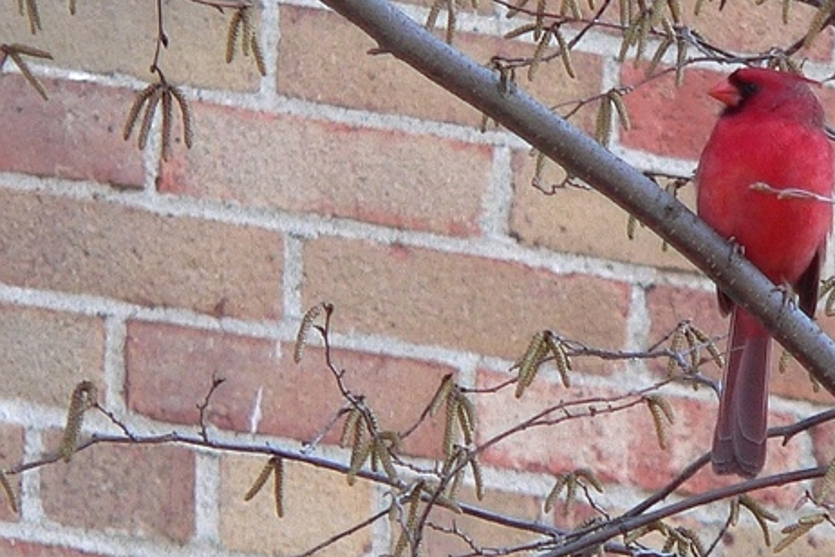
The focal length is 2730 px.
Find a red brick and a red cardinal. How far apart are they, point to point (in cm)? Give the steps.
Red brick: at (333, 170), depth ≈ 150.1 cm
Red cardinal: at (765, 230), depth ≈ 152.9 cm
Gap in the image plane ≈ 24.2 cm
Depth gap = 152.9 − 150.1 = 2.8 cm
Straight-line distance = √(gap in the image plane² + depth gap²) = √(24.2² + 2.8²) = 24.4 cm
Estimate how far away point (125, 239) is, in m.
1.49
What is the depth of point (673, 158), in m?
1.54
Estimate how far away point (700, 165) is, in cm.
150.7
